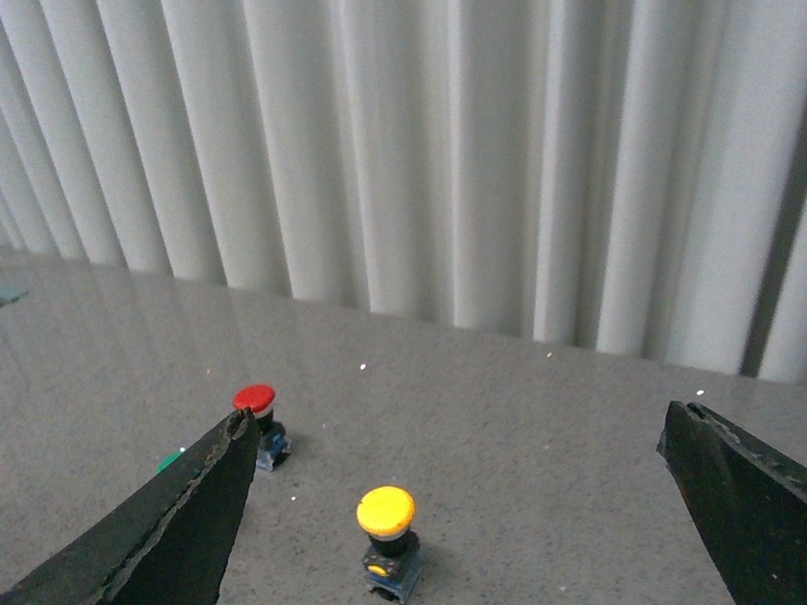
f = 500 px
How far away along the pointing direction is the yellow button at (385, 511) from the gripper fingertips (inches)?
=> ~5.5 in.
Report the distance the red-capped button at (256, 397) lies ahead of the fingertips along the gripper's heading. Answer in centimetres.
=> ~27.9 cm.
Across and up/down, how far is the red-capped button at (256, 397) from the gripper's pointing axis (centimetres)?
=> Left by 14.4 cm / down by 23.0 cm.
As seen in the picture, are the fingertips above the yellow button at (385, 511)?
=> Yes.
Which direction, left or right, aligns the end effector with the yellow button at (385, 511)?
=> Left.
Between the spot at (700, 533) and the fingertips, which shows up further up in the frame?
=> The fingertips.
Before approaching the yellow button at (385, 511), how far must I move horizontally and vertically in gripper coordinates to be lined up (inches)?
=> Left by 0.8 in / down by 8.2 in.
